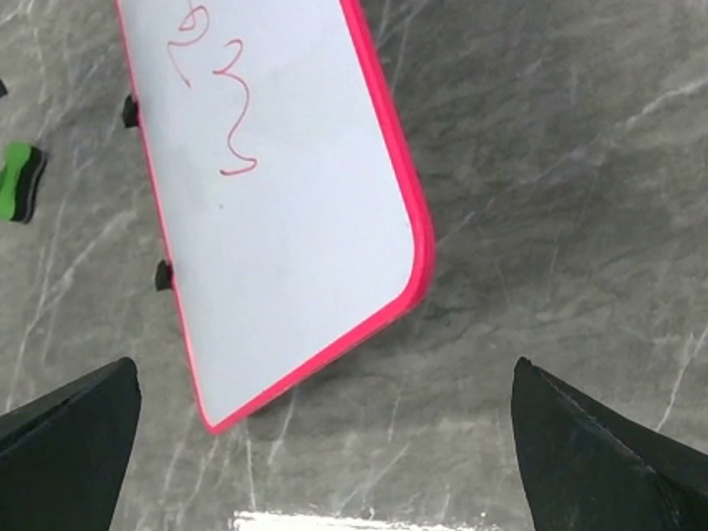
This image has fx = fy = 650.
What distance is the point at 151,181 from the camera at? Answer in inches. Round it. Digits only.
21
Quick one: depth of the point at 695,34? Answer in inches. Round it. Digits only.
15
Let me know the depth of the point at 506,118. Answer in inches. Round it. Digits only.
17
